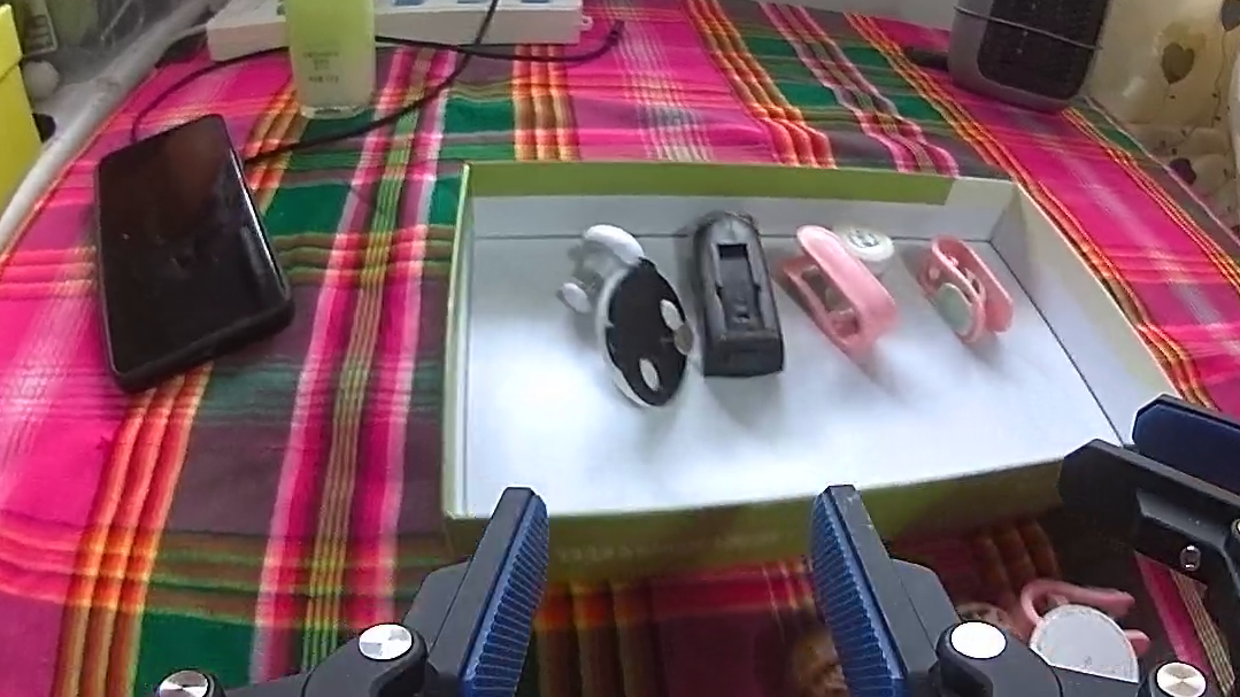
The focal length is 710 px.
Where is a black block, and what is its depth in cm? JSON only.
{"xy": [737, 297], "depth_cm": 23.3}
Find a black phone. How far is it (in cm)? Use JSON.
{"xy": [185, 246], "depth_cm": 22.9}
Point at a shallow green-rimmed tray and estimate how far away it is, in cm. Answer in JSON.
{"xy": [737, 533], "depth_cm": 16.9}
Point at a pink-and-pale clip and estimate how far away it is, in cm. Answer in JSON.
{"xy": [961, 292], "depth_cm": 26.3}
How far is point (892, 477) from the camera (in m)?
0.214
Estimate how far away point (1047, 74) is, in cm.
44.7
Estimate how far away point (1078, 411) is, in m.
0.245
